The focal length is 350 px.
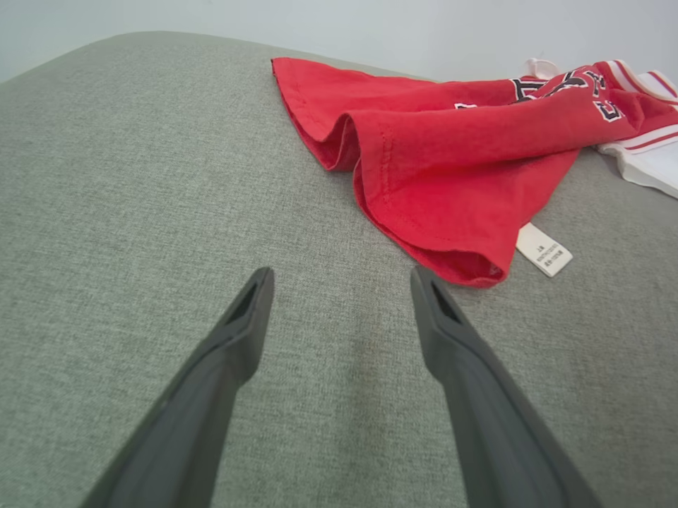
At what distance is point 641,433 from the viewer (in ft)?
0.463

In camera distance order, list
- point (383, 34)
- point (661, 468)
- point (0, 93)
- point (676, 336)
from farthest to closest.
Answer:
point (383, 34), point (0, 93), point (676, 336), point (661, 468)

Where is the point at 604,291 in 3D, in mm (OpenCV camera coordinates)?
(140, 20, 181)

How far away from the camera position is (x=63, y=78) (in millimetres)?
261

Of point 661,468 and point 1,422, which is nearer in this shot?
point 1,422

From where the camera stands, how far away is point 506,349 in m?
0.153

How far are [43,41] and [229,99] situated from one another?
58.6cm

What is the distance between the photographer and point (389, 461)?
12.3cm

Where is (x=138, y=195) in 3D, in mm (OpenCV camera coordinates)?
(-104, -31, 176)

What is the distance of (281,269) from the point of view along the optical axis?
162 millimetres

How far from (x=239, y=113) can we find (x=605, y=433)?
26.8 centimetres

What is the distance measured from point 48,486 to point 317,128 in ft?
0.688

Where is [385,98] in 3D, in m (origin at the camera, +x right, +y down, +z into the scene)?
(0.037, -0.124, 0.272)

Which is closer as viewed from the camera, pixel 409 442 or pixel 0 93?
pixel 409 442

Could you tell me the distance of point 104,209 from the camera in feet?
0.551

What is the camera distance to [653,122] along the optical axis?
0.279m

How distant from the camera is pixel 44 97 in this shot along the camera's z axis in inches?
9.24

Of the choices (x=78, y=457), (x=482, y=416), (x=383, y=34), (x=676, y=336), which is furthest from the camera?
(x=383, y=34)

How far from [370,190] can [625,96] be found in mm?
266

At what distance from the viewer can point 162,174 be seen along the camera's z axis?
0.187 meters

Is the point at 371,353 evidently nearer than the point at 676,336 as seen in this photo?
Yes

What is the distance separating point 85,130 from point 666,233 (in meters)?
0.380

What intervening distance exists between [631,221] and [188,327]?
271mm
